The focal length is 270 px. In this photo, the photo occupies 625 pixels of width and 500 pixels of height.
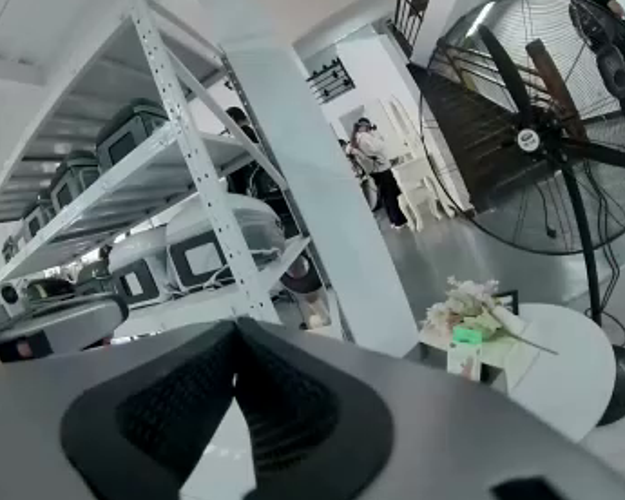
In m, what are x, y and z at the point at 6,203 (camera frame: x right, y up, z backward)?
(-1.696, 0.163, -0.933)

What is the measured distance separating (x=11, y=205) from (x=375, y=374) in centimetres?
198.3

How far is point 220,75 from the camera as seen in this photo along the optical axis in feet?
3.202

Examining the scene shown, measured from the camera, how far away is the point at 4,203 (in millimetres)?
930

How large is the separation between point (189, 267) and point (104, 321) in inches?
24.77

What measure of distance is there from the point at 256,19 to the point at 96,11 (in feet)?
3.857

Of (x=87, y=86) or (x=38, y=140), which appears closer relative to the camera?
(x=87, y=86)

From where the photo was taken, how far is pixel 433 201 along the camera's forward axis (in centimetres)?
304.8

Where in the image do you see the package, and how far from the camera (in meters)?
[466, 352], 0.527 meters

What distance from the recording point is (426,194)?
3041 millimetres

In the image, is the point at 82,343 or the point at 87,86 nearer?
the point at 82,343

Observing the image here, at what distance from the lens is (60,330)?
0.135 meters

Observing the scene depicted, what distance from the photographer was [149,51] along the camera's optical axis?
1.509ft

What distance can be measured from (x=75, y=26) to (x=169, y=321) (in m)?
1.944

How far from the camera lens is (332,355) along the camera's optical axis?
88 millimetres

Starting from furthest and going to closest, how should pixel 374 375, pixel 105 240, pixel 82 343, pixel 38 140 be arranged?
pixel 105 240, pixel 38 140, pixel 82 343, pixel 374 375

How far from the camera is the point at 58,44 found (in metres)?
0.980

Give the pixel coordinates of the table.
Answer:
(569, 368)

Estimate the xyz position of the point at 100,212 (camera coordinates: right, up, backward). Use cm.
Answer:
(-81.5, 11.3, -85.6)
